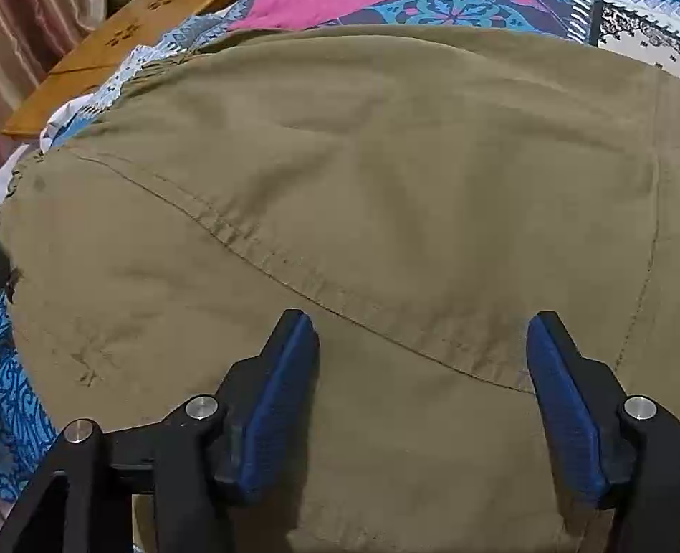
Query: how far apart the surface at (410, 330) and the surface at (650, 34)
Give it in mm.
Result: Roughly 308 mm in a straight line.
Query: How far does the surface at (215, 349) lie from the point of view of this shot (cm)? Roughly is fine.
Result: About 12 cm.
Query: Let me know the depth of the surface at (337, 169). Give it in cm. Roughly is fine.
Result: Approximately 15 cm.
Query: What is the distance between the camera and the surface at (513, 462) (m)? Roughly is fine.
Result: It's 0.09 m away.
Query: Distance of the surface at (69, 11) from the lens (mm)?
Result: I'd estimate 1259 mm.
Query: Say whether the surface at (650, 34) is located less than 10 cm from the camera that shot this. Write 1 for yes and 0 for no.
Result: 0
